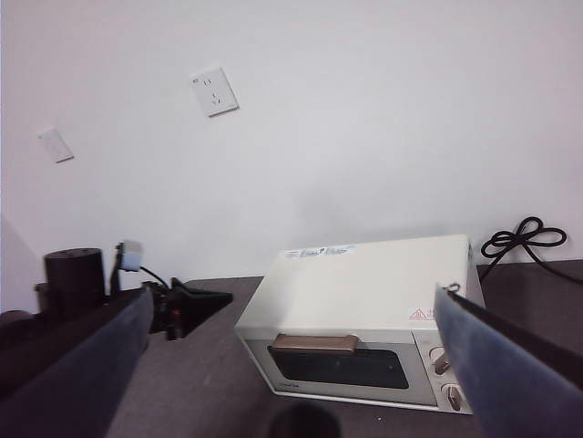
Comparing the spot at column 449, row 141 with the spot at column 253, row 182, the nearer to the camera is the spot at column 449, row 141.
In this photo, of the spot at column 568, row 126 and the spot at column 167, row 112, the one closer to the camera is the spot at column 568, row 126.
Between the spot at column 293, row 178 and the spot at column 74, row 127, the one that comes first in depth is the spot at column 293, row 178.
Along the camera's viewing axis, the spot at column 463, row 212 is 33 inches out.
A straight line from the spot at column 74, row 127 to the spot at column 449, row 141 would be 36 inches long.
